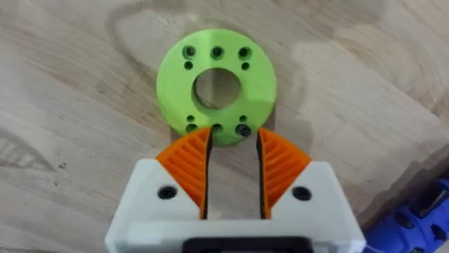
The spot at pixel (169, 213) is 13.2 cm above the tabletop.
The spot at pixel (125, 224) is 13.5 cm above the tabletop.
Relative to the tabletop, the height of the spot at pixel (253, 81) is 1.9 cm.
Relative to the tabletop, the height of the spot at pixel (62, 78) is 0.0 cm.
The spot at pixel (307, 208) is 13.3 cm above the tabletop.
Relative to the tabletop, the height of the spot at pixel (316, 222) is 13.8 cm.
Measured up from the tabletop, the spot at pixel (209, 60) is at 1.9 cm.
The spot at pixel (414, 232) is 3.7 cm above the tabletop.
